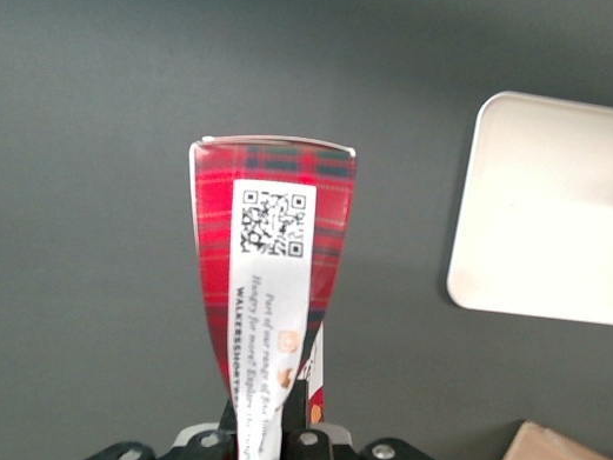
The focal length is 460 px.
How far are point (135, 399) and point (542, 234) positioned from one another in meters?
0.542

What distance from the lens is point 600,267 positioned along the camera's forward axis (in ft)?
1.926

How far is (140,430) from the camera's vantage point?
54.2cm

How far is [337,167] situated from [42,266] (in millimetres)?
512

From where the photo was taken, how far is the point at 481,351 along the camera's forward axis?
57.9cm

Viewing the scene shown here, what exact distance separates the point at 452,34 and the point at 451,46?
1.3 cm

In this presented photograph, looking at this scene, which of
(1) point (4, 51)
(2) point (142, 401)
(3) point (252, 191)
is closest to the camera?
(3) point (252, 191)

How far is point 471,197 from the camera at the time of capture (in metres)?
0.558

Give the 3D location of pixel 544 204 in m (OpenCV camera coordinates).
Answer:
(0.295, -0.032, 0.571)

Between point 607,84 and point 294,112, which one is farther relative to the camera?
point 607,84

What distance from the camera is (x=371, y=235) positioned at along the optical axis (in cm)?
55.0

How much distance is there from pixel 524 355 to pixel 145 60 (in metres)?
0.581

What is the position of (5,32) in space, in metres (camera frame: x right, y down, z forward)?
(-0.317, -0.207, 0.483)

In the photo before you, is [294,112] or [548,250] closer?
[294,112]

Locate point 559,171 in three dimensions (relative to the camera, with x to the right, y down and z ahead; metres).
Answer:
(0.312, -0.072, 0.570)

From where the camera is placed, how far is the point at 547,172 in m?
0.568

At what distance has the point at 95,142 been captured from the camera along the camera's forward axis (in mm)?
507

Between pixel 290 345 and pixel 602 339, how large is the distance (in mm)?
642

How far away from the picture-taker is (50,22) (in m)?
0.487

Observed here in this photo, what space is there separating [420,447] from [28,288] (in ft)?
1.712

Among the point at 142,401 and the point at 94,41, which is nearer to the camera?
the point at 94,41

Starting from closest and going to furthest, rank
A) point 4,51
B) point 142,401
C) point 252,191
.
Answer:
point 252,191 → point 4,51 → point 142,401

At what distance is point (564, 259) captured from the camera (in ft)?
1.905
